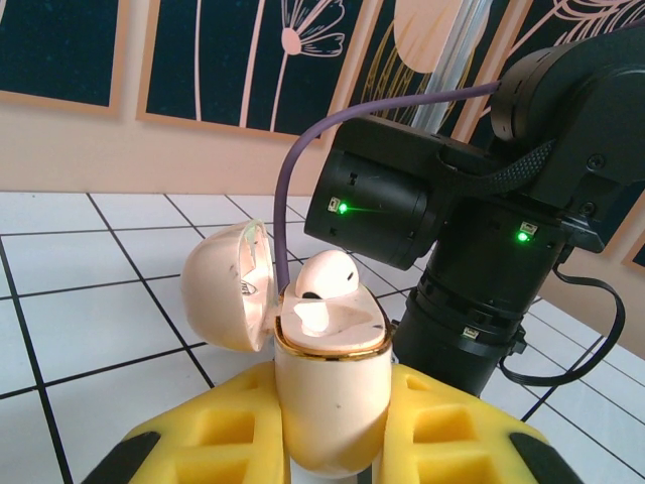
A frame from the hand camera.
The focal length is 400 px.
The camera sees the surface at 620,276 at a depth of 650mm.
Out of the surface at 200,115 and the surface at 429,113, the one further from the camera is the surface at 429,113.
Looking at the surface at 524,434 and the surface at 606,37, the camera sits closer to the surface at 524,434.
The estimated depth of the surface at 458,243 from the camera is 200mm.
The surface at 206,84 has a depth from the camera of 533mm.
